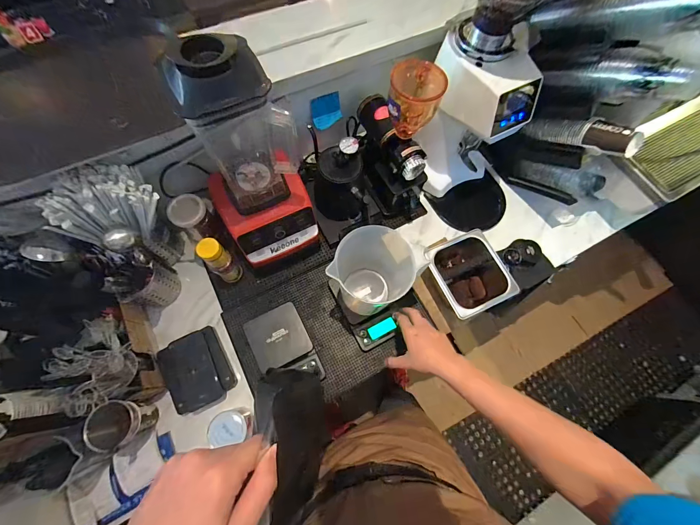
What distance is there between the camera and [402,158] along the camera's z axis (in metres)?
0.668

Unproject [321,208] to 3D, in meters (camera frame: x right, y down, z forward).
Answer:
(-0.074, -0.139, 0.783)

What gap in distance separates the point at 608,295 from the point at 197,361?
6.200ft

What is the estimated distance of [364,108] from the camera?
739mm

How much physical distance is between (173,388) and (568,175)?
3.370 ft

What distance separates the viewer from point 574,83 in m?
0.627

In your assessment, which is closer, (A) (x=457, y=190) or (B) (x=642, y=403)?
(A) (x=457, y=190)

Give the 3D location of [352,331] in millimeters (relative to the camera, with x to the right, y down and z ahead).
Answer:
(6, 164, 716)

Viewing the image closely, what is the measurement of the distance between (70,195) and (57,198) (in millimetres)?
18

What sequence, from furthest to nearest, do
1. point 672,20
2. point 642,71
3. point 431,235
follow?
point 431,235, point 642,71, point 672,20

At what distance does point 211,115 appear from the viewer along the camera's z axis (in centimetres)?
42.2

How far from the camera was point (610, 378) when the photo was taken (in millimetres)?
1481

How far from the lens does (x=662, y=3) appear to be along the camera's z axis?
469 mm

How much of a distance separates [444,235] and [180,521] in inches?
30.22

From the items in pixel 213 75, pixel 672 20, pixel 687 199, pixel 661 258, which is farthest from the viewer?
pixel 661 258

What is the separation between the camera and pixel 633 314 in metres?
1.531

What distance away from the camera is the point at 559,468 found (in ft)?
1.176

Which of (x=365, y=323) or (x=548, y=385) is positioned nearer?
(x=365, y=323)

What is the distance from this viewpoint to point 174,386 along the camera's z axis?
657 mm

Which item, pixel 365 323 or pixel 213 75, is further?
pixel 365 323

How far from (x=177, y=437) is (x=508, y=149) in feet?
3.450

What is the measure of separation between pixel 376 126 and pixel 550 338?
1.325 meters

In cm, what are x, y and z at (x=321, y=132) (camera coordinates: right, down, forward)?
(-7.1, -32.0, 74.6)
